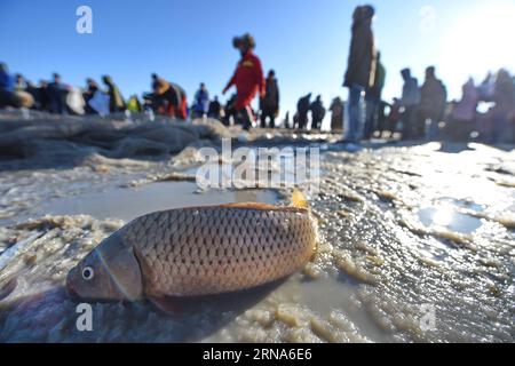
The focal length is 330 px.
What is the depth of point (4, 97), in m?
5.890
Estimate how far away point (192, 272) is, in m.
0.697
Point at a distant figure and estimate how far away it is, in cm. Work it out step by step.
Location: (359, 68)
Edge pixels: (353, 142), (365, 6)
Apparent span = sqrt((365 - 353)**2 + (142 - 6)**2) = 137 px
Physical span ~ 170.0 cm
Depth = focal length * physical span / apparent span = 330 * 170.0 / 137 = 409.5 cm
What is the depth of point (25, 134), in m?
2.482
